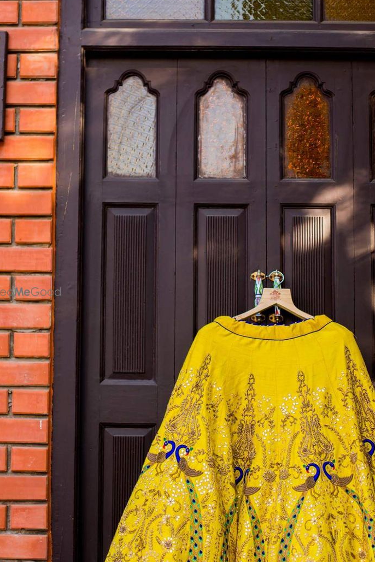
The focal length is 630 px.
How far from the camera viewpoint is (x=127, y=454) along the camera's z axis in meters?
2.60

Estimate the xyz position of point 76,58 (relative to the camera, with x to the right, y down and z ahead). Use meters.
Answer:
(-0.45, -0.91, 2.63)

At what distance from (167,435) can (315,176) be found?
48.9 inches

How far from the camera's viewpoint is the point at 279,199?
264cm

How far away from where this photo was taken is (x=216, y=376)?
234 centimetres

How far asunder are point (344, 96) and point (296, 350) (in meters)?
1.13

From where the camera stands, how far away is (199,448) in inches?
88.1

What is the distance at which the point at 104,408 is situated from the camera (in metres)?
2.61

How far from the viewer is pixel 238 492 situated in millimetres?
2276

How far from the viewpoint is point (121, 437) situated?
2.61 meters

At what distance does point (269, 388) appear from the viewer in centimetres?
233

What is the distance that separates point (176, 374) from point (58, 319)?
53 centimetres

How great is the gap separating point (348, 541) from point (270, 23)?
2072mm

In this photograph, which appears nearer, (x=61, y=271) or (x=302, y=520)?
(x=302, y=520)

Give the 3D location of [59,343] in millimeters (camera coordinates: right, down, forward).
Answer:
(-511, 250, 2563)

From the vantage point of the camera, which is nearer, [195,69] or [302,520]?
[302,520]

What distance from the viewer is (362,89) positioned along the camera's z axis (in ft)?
8.79

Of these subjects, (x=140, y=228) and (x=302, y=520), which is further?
(x=140, y=228)

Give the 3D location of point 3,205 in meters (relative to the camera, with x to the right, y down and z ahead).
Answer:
(-0.74, -0.30, 2.58)

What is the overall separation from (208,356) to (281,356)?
0.28 meters

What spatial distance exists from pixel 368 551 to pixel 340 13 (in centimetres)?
216
